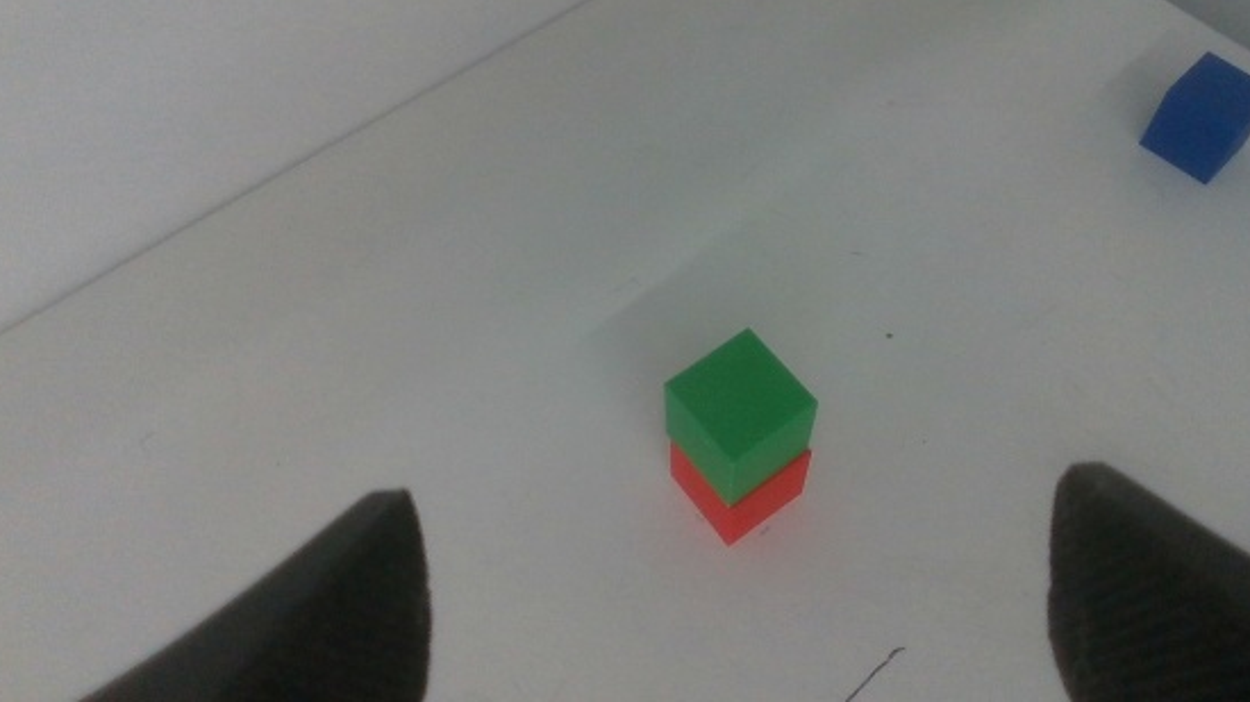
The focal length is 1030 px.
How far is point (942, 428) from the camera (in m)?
0.571
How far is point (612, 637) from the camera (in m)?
0.509
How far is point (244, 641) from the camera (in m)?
0.085
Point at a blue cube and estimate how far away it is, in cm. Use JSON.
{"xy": [1205, 117], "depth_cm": 62.7}
